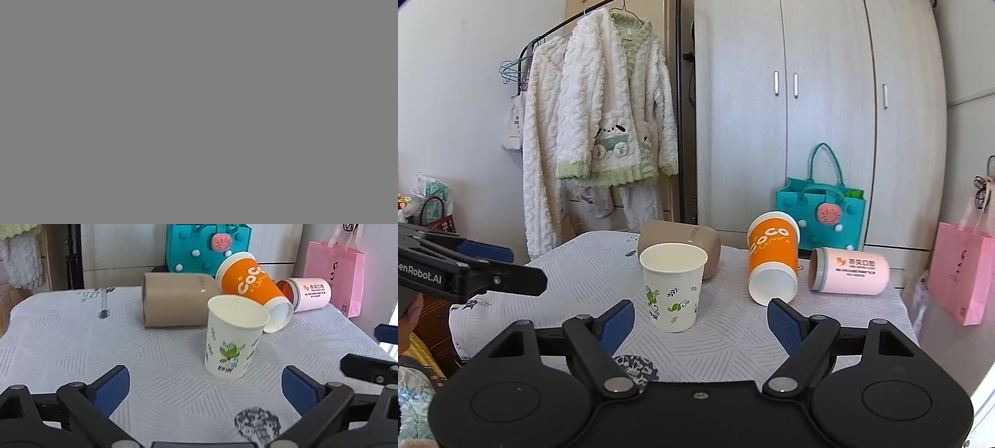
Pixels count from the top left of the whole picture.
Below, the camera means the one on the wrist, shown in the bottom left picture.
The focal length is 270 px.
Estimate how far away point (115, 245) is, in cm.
100.3
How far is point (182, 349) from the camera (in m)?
0.345
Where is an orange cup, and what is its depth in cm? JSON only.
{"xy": [254, 291], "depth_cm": 40.5}
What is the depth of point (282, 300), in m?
0.381
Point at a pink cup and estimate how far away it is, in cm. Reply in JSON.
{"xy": [308, 294], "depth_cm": 44.8}
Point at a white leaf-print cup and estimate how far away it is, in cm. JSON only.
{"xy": [233, 337], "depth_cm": 26.9}
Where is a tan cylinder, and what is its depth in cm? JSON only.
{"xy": [179, 304], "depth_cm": 35.4}
